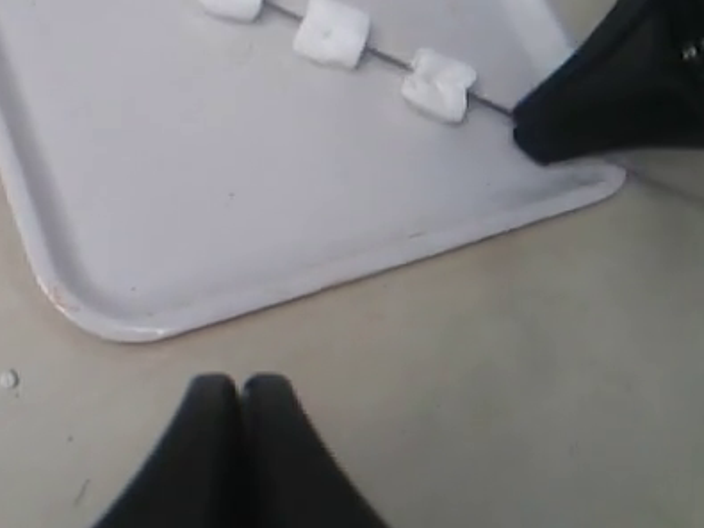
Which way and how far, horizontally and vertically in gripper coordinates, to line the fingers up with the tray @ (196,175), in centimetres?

Move 1.5 centimetres to the left and 2.6 centimetres down.

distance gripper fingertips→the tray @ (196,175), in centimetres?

My estimate: 19.1 centimetres.

